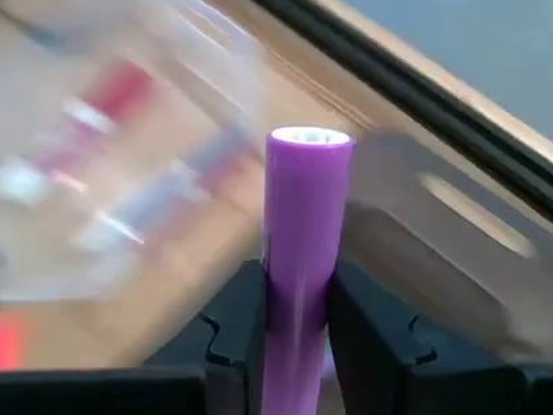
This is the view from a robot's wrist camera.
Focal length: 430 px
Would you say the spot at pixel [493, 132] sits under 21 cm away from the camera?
no

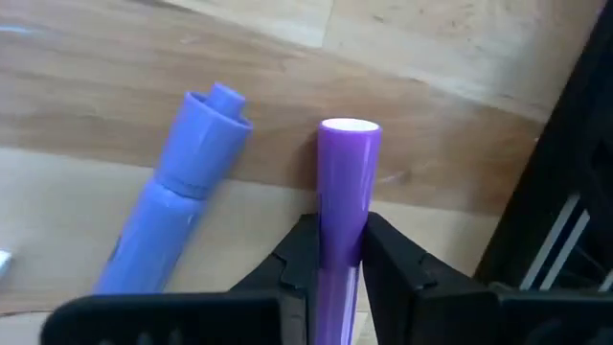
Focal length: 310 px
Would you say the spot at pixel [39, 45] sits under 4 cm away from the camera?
no

